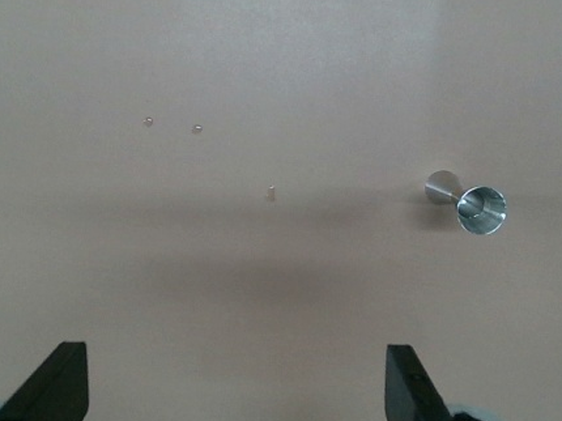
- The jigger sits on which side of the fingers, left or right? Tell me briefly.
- Hmm, right.
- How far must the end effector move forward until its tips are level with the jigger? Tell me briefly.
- The jigger: 0.355 meters.
